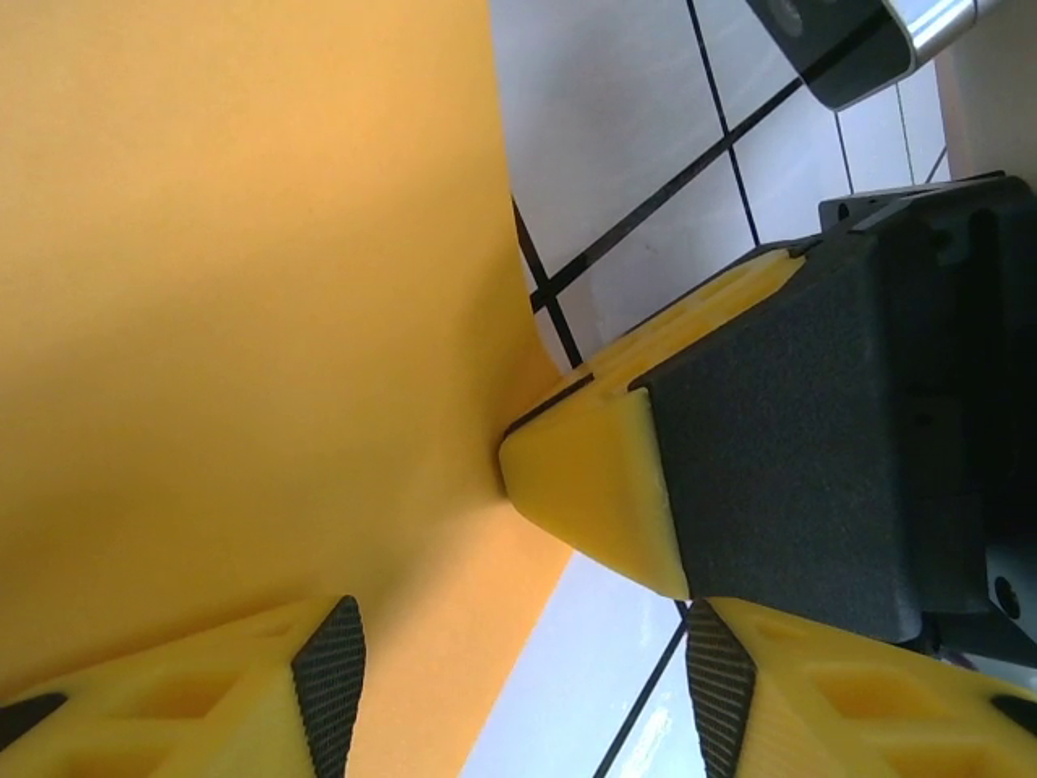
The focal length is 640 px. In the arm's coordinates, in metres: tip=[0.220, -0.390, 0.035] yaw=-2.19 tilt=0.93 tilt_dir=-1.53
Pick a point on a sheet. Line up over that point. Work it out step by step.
Sheet: at (243, 326)
Going straight down, the gripper lands at: (416, 594)
Offset right in the image ≈ -0.032 m
Offset up in the image ≈ 0.043 m
Image right, in the arm's axes = (cos(yaw), sin(yaw)) = (cos(-2.19), sin(-2.19)) = (-0.580, -0.814)
Image up, in the arm's axes = (-sin(yaw), cos(yaw)) = (0.814, -0.580)
Move = offset right × image right + offset up × image up = -0.032 × (-0.580, -0.814) + 0.043 × (0.814, -0.580) = (0.054, 0.001) m
Target = tip + move = (0.220, -0.390) + (0.054, 0.001) = (0.274, -0.389) m
Distance to move = √(0.054² + 0.001²) = 0.054 m
Lined up already (within 0.02 m)? 0.054 ≥ 0.02, so no
